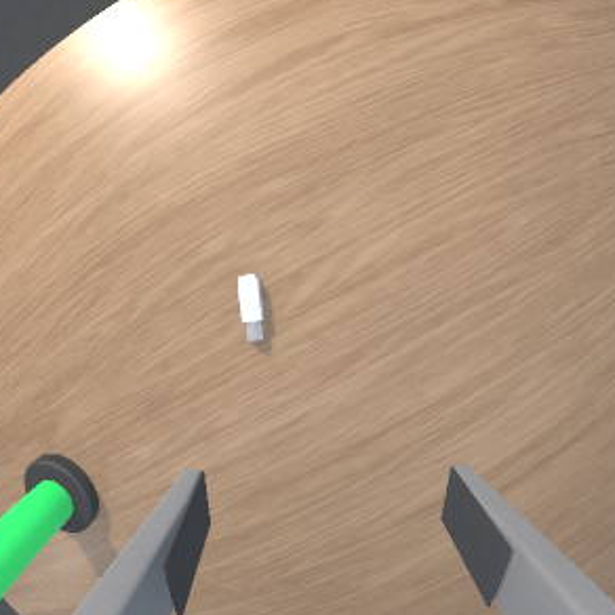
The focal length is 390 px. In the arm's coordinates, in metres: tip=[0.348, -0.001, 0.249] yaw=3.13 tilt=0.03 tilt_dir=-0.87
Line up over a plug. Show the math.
Plug: pixel (251, 306)
Spot straight below the gripper: (314, 359)
Gap right in the image ~ -0.050 m
Gap up in the image ~ 0.043 m
Image right, in the arm's axes = (cos(yaw), sin(yaw)) = (cos(3.13), sin(3.13)) = (-1.000, 0.012)
Image up, in the arm's axes = (-sin(yaw), cos(yaw)) = (-0.012, -1.000)
Move = gap right * image right + gap up * image up = -0.050 * (-1.000, 0.012) + 0.043 * (-0.012, -1.000) = (0.049, -0.044) m
Goal = tip + move = (0.348, -0.001) + (0.049, -0.044) = (0.397, -0.045) m
Length of the move = sqrt(0.049**2 + (-0.044)**2) = 0.066 m
Lined up already (within 0.02 m)? 0.066 >= 0.02, so no
